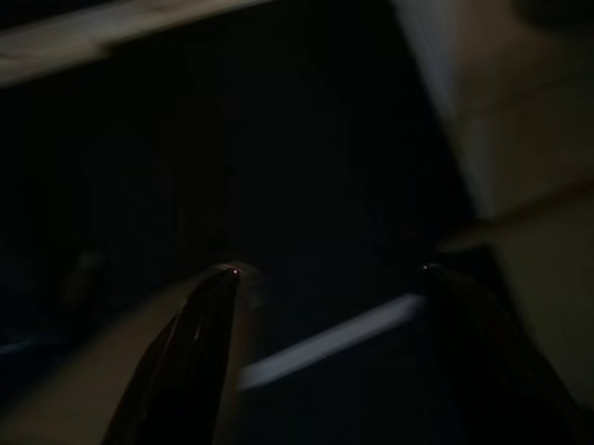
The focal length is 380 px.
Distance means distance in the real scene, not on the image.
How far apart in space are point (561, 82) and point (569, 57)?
0.062 metres

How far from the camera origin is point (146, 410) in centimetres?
6.4

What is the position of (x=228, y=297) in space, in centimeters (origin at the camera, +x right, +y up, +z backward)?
(-1.8, -2.0, -9.6)

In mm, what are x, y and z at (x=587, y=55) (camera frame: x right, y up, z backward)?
(634, 356, -815)

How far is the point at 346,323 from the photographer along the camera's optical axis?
2.072ft

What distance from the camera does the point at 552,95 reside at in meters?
0.792

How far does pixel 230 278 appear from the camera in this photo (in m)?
0.102

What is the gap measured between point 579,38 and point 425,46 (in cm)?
41.1

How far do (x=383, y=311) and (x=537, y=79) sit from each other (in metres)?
0.603

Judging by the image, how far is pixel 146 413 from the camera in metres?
0.063

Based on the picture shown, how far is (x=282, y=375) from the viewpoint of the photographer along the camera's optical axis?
590mm

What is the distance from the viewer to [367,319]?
0.640 m

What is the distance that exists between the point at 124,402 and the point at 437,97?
0.744 metres

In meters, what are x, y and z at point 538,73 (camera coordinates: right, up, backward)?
(0.516, 0.308, -0.793)

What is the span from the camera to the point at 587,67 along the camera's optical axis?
0.814m

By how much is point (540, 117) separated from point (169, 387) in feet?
3.066

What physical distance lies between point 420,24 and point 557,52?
1.182 feet

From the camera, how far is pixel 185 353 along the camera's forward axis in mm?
73
